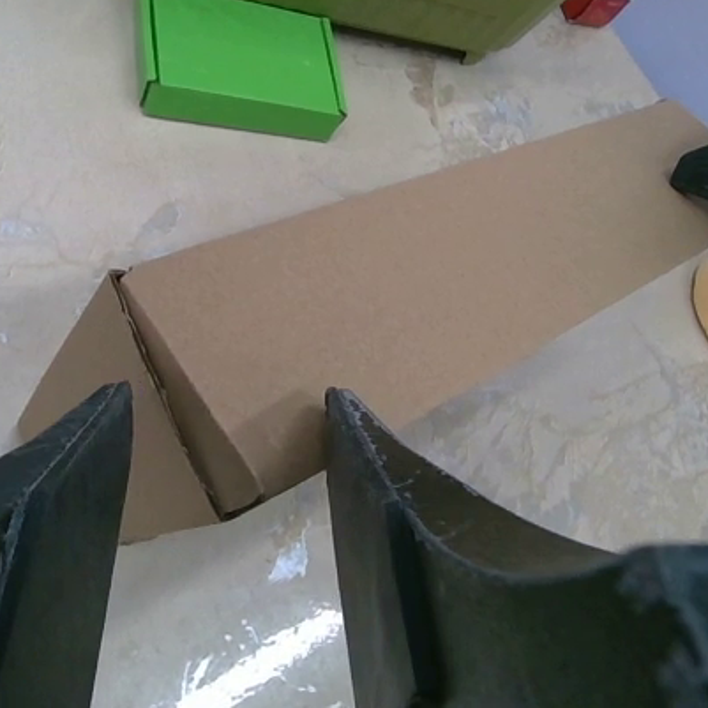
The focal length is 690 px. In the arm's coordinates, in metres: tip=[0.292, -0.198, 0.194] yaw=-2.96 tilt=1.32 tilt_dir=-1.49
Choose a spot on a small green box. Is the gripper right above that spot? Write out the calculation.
Small green box: at (226, 62)
Spot straight below the gripper: (219, 408)
Gap right in the image: about 0.049 m
Gap up in the image: about 0.261 m
Image right, in the arm's axes = (cos(yaw), sin(yaw)) = (cos(-2.96), sin(-2.96)) = (-0.984, -0.181)
Image up, in the arm's axes = (-sin(yaw), cos(yaw)) = (0.181, -0.984)
Move = gap right * image right + gap up * image up = 0.049 * (-0.984, -0.181) + 0.261 * (0.181, -0.984) = (-0.001, -0.266) m
New position = tip + move = (0.292, -0.198) + (-0.001, -0.266) = (0.291, -0.464) m
Distance to move = sqrt((-0.001)^2 + (-0.266)^2) = 0.266 m
Lined up (within 0.02 m)? 0.266 >= 0.02, so no
